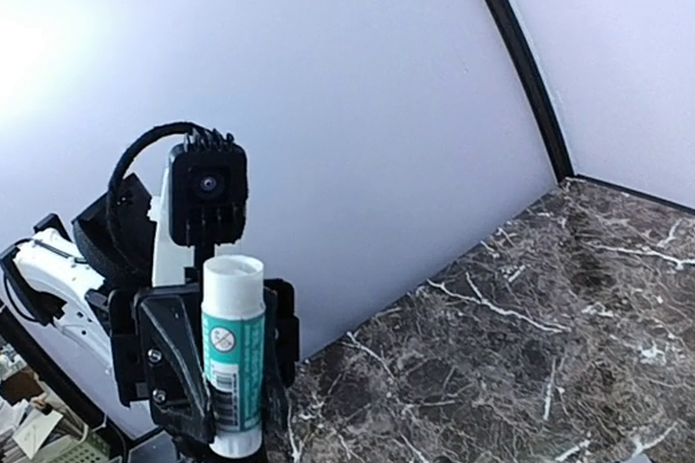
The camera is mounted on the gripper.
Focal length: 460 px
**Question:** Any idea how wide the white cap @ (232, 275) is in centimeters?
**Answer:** 2.0 cm.

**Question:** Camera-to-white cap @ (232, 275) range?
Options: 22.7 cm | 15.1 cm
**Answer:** 15.1 cm

